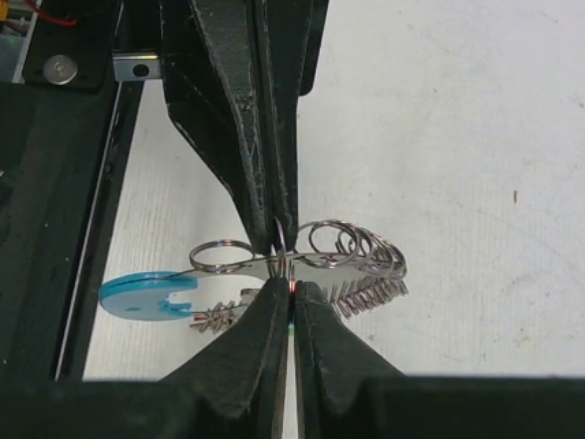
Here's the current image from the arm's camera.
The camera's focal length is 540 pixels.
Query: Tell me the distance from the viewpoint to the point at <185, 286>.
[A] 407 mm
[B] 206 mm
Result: B
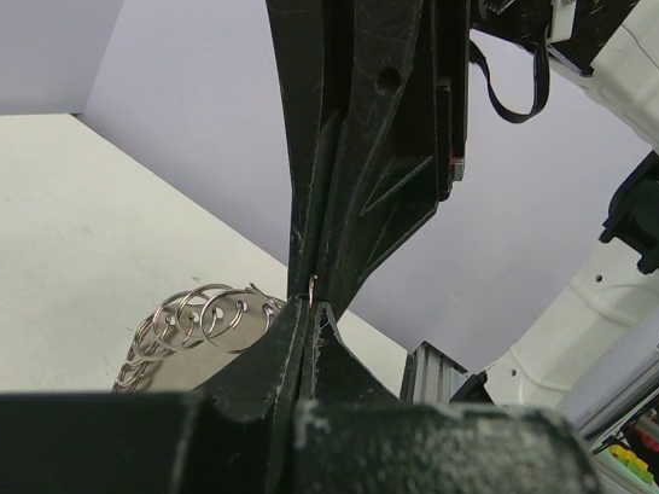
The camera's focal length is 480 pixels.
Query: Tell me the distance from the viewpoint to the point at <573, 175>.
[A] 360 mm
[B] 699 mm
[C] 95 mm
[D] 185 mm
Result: B
